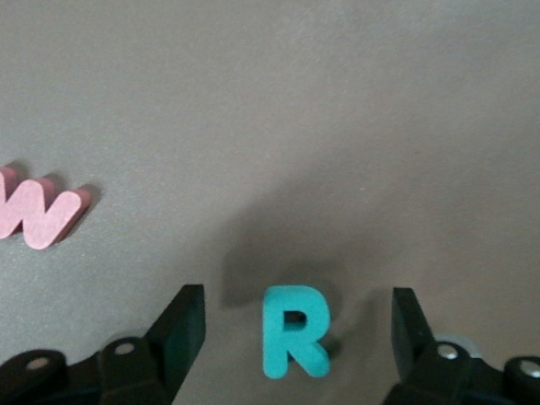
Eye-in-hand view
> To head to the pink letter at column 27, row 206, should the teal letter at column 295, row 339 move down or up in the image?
Up.
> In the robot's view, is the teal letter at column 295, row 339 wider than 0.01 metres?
Yes.
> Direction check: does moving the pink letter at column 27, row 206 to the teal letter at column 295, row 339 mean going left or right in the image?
Right.
